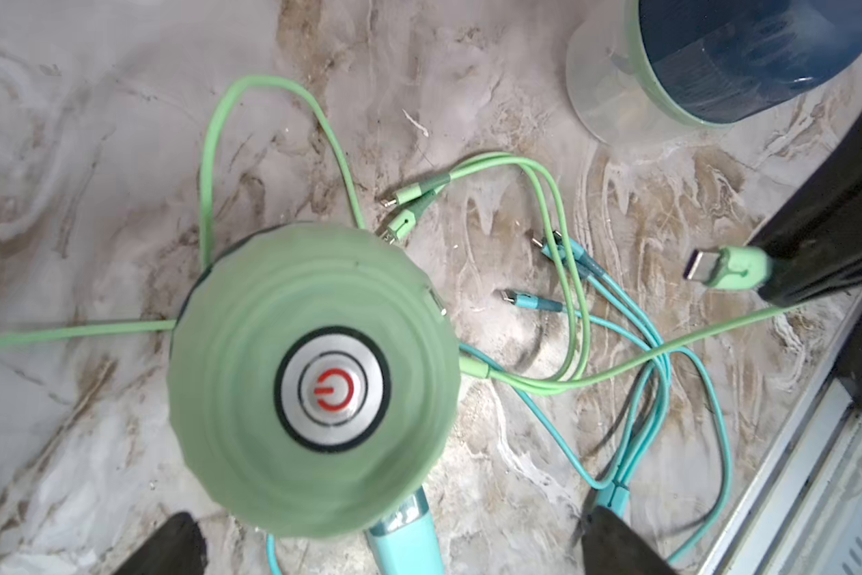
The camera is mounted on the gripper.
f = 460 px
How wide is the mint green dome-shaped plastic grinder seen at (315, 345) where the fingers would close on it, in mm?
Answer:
74 mm wide.
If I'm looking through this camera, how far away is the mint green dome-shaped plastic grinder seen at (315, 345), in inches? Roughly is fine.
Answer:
4 in or so.
